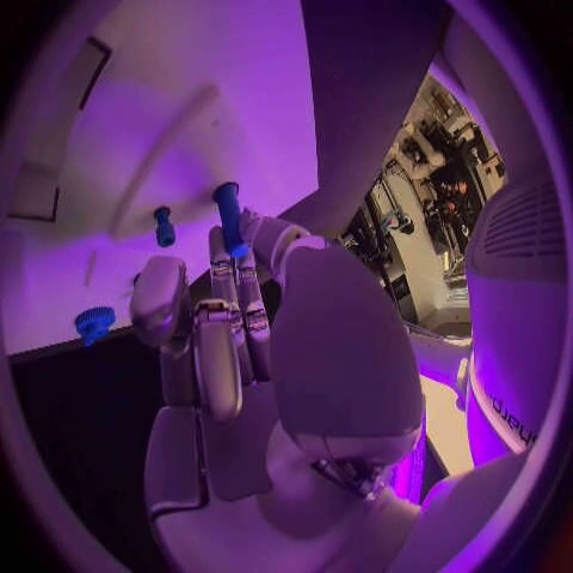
The camera is separated from the point at (145, 248) by 0.108 meters.
Out of the point at (222, 191) and the point at (279, 178), the one further from the camera is the point at (279, 178).
The distance between the lens and the point at (238, 171) is 0.108 meters.
The distance from the point at (222, 191) to the point at (145, 248) is 0.081 meters.
